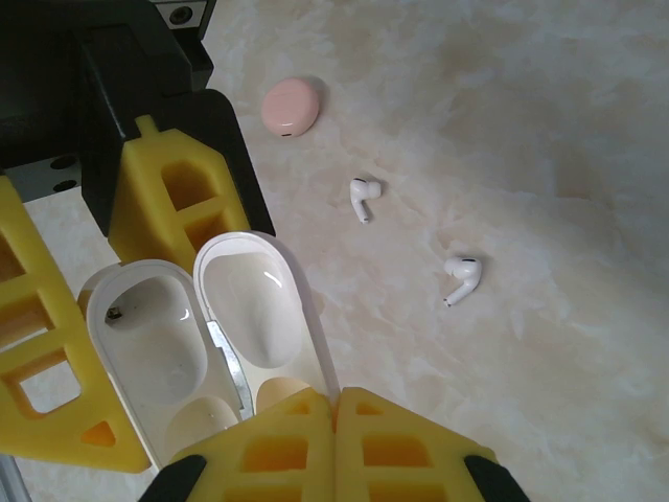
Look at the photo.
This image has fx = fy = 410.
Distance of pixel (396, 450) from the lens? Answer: Around 2.8 inches.
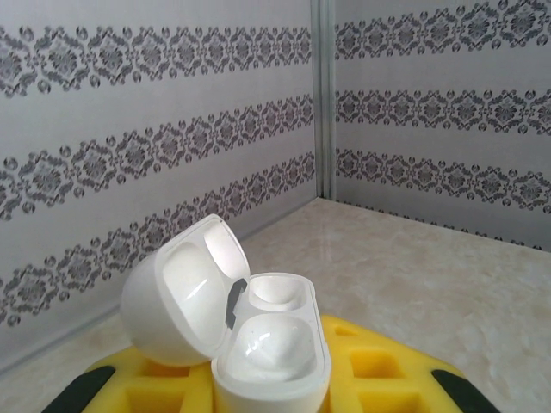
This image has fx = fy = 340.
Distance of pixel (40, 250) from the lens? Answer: Around 16.9 inches.
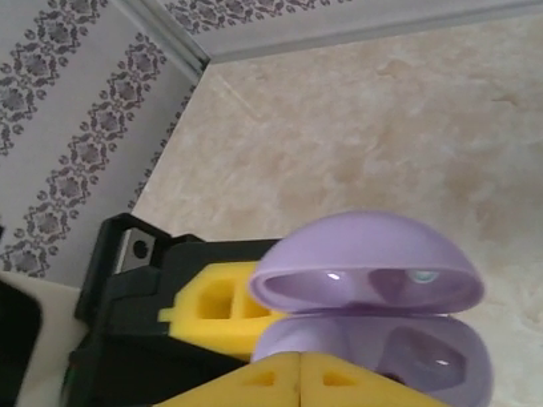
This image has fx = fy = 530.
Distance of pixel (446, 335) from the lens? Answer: Around 4.1 inches.
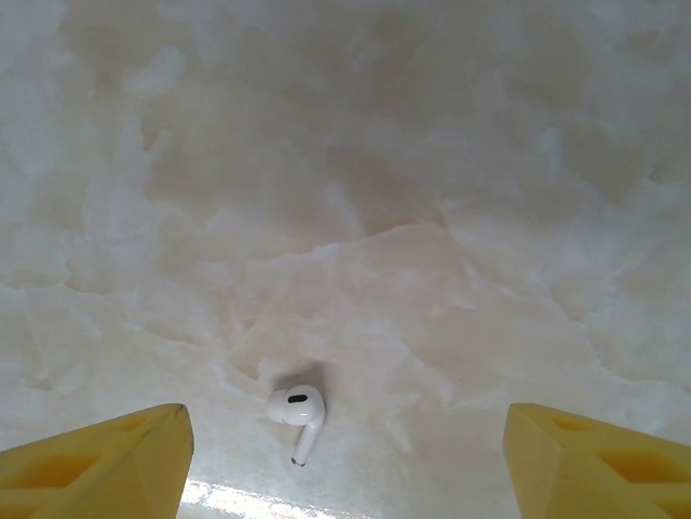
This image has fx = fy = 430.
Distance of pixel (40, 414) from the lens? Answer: Around 6.9 inches.
